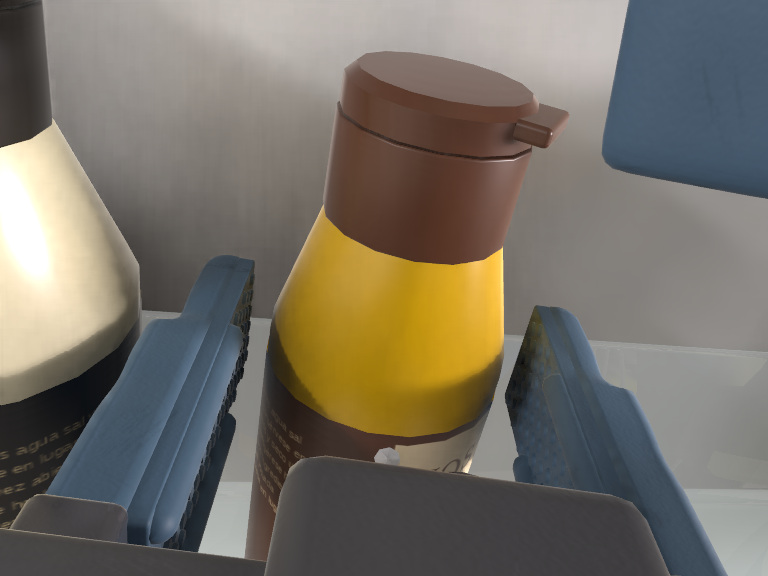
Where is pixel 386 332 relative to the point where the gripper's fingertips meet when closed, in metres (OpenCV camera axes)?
(0.000, -0.002, -0.039)

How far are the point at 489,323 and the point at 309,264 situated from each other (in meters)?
0.04

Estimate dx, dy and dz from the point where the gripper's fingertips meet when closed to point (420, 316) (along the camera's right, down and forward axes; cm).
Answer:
(0.6, -0.5, -3.9)

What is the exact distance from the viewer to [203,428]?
0.332ft

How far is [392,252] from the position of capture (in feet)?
0.38

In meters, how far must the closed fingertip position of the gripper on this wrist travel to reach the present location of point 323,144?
0.05

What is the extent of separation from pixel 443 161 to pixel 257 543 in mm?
109

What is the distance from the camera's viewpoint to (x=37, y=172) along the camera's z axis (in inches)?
4.22

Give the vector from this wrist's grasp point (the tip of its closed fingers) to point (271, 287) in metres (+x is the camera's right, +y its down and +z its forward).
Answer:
(-0.033, -0.011, 0.031)

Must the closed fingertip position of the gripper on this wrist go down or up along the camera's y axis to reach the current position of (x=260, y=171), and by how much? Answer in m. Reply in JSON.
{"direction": "up", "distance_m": 0.041}

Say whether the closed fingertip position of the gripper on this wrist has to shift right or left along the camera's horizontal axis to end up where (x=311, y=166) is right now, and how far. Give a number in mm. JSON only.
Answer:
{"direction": "left", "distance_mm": 20}

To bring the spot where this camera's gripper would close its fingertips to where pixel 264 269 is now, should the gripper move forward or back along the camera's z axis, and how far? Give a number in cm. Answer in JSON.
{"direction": "forward", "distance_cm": 2.8}

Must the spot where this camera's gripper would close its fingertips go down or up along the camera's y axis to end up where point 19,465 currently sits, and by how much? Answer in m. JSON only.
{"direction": "down", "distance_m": 0.021}

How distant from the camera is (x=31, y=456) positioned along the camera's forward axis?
0.12m

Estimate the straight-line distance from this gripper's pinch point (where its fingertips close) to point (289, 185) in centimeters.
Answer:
4.8

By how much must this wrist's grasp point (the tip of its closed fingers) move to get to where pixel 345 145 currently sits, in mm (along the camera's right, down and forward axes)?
(-7, -35, -45)

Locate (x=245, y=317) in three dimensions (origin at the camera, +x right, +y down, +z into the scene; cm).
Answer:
(-3.0, 0.6, 14.2)

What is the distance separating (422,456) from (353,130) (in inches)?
2.56

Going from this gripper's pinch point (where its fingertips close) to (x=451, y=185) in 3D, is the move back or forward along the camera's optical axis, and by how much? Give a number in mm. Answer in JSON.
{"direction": "back", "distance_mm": 50}

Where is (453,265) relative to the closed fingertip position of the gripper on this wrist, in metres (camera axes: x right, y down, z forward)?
(0.012, -0.014, -0.041)
